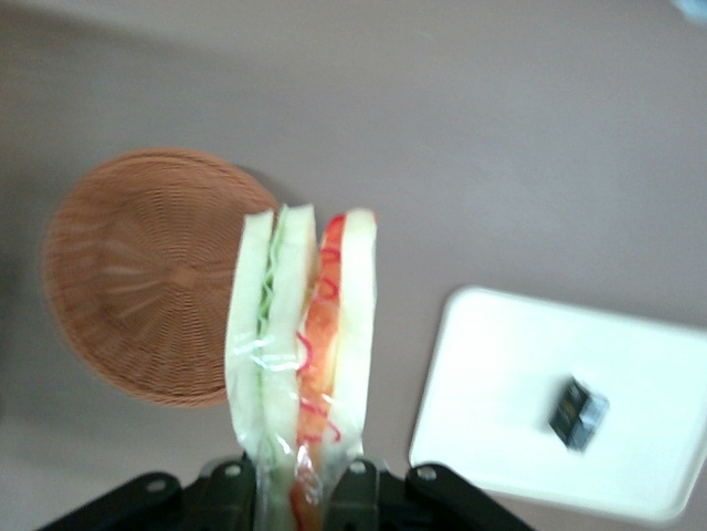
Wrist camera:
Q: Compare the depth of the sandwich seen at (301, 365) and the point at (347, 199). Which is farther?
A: The point at (347, 199) lies farther out.
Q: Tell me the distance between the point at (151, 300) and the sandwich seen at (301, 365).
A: That's roughly 18.2 inches.
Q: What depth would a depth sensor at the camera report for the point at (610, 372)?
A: 21.2 inches from the camera.
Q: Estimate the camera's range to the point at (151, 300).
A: Close to 20.4 inches.
